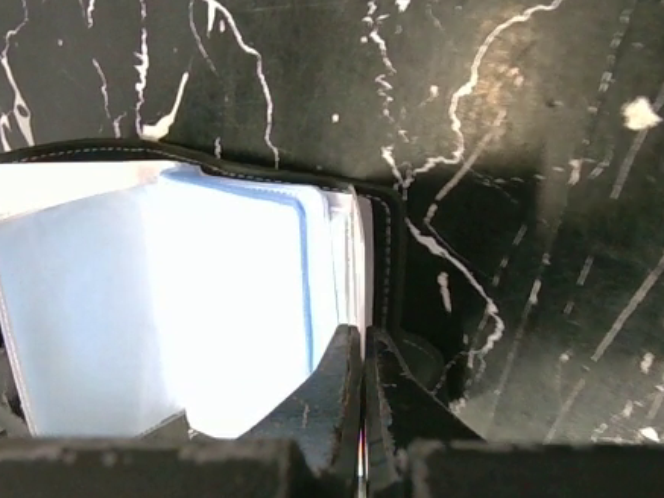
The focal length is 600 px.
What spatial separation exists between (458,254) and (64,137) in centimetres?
16.4

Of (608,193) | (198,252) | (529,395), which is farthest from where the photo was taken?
(198,252)

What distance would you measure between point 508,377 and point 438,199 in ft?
0.168

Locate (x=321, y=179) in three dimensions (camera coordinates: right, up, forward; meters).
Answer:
(-0.003, 0.019, 0.169)

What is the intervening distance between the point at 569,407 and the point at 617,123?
0.072 meters

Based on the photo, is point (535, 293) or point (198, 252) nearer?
point (535, 293)

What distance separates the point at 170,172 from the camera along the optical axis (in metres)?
0.185

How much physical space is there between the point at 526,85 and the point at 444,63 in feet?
0.066

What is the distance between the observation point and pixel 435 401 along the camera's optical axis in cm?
9.4

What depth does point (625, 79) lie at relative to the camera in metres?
0.116

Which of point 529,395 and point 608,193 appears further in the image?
point 529,395

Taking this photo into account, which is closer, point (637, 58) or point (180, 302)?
point (637, 58)

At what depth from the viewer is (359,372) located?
4.45 inches

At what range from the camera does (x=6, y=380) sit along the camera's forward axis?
0.352 meters

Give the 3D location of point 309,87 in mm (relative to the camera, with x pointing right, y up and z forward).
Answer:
(-6, 43, 161)

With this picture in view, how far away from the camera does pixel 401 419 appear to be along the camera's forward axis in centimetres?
8.7

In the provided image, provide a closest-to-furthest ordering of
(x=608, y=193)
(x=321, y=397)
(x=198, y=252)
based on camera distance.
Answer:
(x=321, y=397)
(x=608, y=193)
(x=198, y=252)

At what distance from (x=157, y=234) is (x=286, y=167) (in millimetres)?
47

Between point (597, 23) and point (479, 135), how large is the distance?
0.112 feet

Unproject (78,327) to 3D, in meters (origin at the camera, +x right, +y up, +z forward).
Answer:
(-0.074, -0.023, 0.177)

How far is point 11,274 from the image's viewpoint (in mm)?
164

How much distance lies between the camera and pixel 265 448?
0.117 feet

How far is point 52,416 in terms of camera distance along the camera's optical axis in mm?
177
